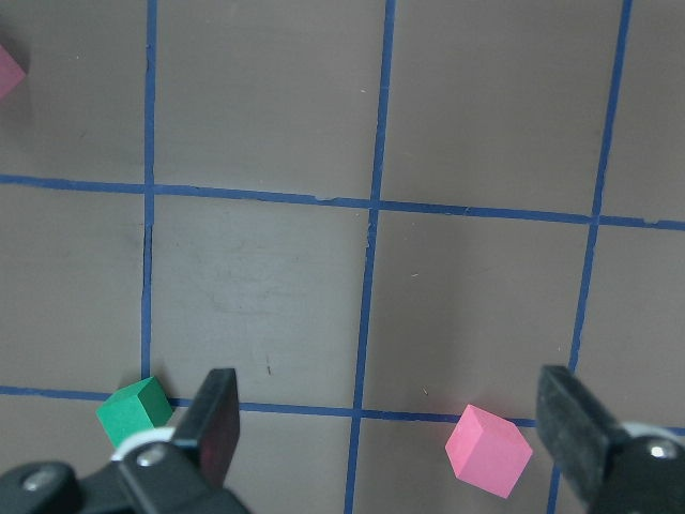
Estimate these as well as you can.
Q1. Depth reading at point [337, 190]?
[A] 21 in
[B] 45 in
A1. [A]

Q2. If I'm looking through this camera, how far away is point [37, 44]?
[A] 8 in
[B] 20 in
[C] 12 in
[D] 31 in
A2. [B]

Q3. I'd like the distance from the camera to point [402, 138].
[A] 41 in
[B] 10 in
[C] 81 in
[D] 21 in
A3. [D]

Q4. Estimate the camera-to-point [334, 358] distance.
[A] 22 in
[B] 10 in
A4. [A]

